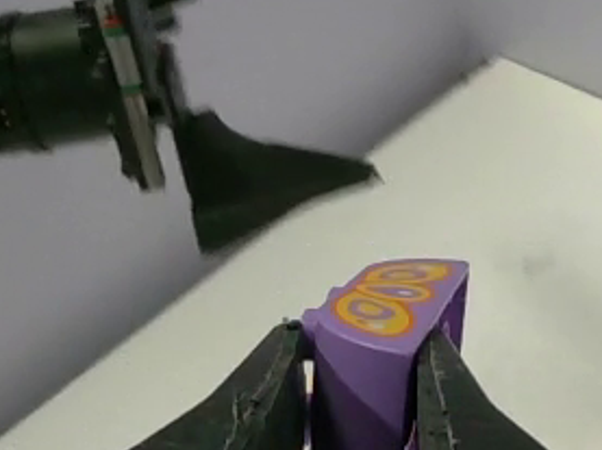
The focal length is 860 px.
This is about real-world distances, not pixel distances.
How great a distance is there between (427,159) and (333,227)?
109 mm

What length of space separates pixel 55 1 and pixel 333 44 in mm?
262

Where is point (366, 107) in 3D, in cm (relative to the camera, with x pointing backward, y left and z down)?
(-88.3, -6.8, -12.1)

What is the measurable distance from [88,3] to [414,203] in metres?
0.48

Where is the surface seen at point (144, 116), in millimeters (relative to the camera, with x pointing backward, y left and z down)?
(-332, 58, -41)

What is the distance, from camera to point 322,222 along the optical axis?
802 mm

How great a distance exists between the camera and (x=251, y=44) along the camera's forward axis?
0.80 metres

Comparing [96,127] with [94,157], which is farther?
[94,157]

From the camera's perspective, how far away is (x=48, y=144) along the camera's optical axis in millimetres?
350

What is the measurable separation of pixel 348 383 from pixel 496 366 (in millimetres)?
491

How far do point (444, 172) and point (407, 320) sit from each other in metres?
0.65

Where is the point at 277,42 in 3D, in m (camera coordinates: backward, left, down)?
(-0.807, 0.021, -0.170)

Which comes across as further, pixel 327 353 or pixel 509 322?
pixel 509 322

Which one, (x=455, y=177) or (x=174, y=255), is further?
(x=174, y=255)

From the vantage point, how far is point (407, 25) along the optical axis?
2.847 ft

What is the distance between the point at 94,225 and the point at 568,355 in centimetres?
44.0

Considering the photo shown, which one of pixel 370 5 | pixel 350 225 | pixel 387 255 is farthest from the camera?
pixel 370 5

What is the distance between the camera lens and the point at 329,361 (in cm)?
13.2

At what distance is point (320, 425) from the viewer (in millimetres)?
135

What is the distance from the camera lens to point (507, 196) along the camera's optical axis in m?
0.72

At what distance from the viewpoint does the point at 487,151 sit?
0.77 m

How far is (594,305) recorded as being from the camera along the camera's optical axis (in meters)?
0.59

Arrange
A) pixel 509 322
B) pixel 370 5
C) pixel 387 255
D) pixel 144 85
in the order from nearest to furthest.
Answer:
1. pixel 144 85
2. pixel 509 322
3. pixel 387 255
4. pixel 370 5
